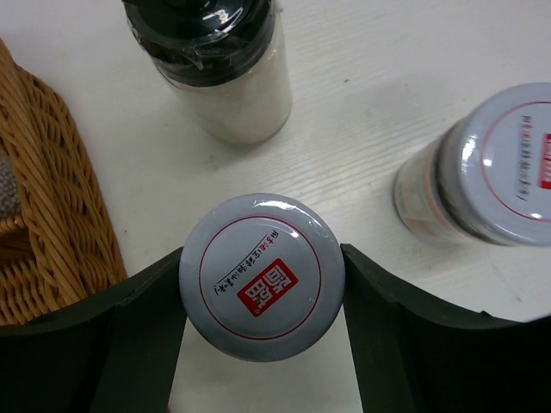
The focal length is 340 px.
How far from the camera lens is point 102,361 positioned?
0.070 meters

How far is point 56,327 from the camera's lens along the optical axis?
6.3cm

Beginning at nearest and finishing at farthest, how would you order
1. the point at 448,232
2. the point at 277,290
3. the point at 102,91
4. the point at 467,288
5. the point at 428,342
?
the point at 428,342
the point at 277,290
the point at 448,232
the point at 467,288
the point at 102,91

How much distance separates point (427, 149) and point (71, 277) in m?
0.188

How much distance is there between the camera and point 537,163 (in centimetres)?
12.2

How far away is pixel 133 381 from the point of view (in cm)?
8.5

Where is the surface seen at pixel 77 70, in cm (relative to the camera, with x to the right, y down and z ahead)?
(-14.7, -10.3, 24.7)

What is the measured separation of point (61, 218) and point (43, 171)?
0.027 meters

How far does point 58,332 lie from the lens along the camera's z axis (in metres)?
0.057

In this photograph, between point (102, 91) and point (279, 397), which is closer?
point (279, 397)

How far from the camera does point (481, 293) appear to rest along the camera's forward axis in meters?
0.212

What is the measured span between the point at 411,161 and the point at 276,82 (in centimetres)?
8.6

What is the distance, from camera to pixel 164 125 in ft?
0.780

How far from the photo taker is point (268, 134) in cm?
22.1

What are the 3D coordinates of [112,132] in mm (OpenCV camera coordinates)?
(-117, -55, 240)

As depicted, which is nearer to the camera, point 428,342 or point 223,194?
point 428,342

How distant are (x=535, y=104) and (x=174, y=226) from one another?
20.3 cm
